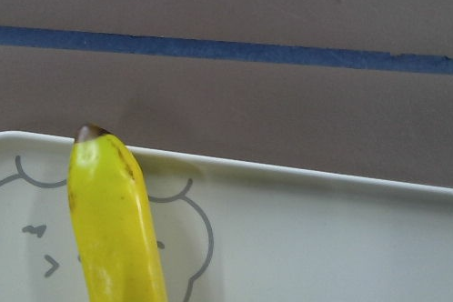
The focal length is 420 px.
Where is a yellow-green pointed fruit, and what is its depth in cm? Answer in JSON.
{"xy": [106, 187], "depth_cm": 16.9}
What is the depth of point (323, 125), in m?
0.214
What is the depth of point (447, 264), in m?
0.204
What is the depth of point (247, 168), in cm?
20.4
